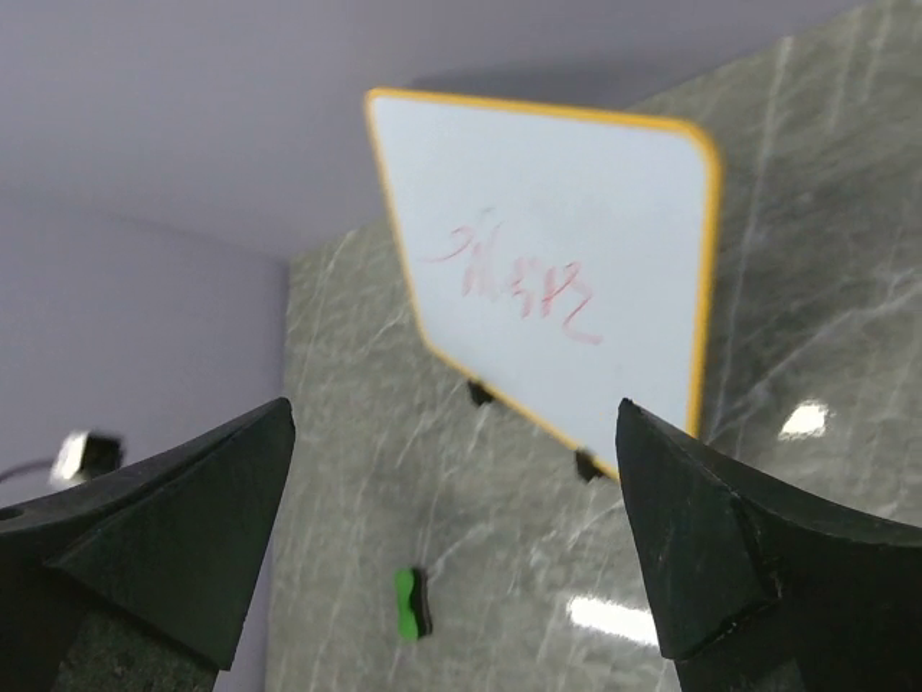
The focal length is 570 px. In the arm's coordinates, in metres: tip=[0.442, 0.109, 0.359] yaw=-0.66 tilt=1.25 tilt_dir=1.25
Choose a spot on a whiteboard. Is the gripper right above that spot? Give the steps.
Whiteboard: at (555, 229)
Spot straight below the gripper: (822, 451)
Error right in the picture ≈ -0.102 m
Error up in the picture ≈ 0.144 m
Picture right, in the arm's axes = (cos(yaw), sin(yaw)) = (cos(-0.66), sin(-0.66)) = (0.790, -0.613)
Picture up, in the arm's axes = (-sin(yaw), cos(yaw)) = (0.613, 0.790)
Move = error right × picture right + error up × picture up = -0.102 × (0.790, -0.613) + 0.144 × (0.613, 0.790) = (0.008, 0.176) m
Target = tip + move = (0.442, 0.109) + (0.008, 0.176) = (0.450, 0.285) m
Length of the move = √(0.008² + 0.176²) = 0.176 m
Lined up (within 0.02 m)? 0.176 ≥ 0.02, so no
